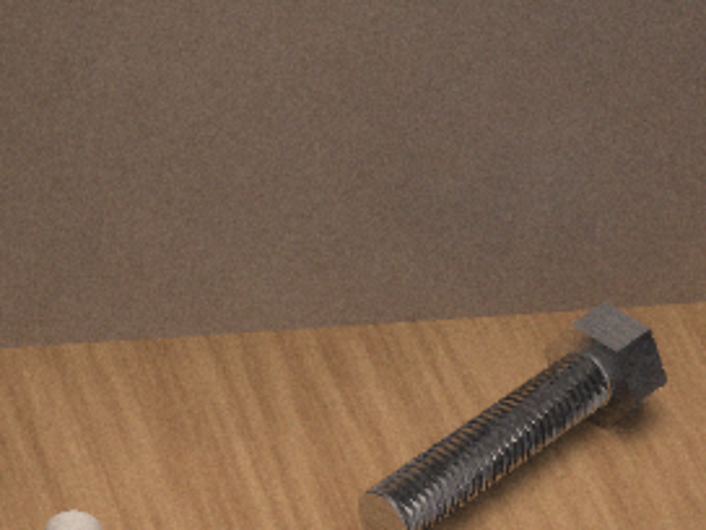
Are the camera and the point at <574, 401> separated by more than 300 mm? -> yes
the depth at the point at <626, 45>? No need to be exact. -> 704 mm
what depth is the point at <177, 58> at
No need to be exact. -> 688 mm
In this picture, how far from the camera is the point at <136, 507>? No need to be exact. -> 689 mm
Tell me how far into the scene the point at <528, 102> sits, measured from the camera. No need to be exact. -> 708 mm
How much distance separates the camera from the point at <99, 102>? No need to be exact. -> 691 mm
